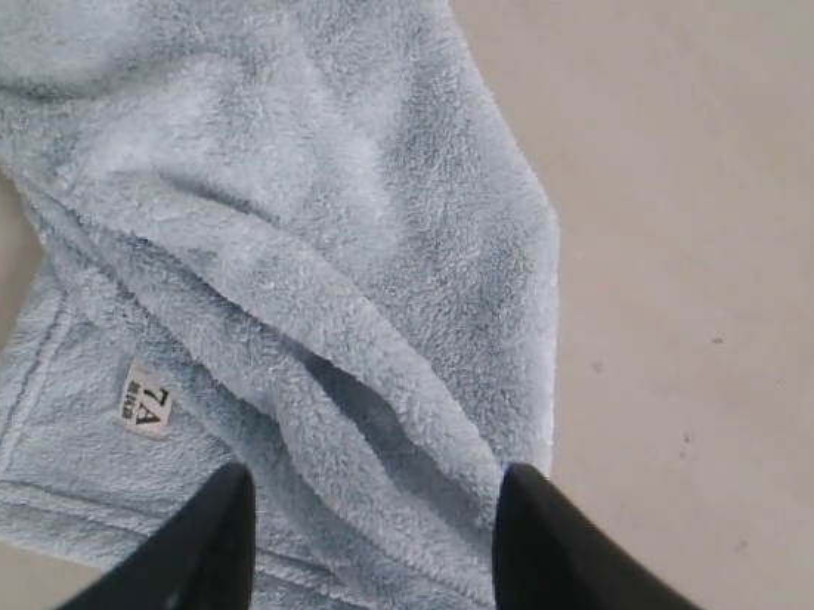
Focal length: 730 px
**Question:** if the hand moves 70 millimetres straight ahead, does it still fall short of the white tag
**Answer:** Yes.

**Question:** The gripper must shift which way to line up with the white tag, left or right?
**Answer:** Left.

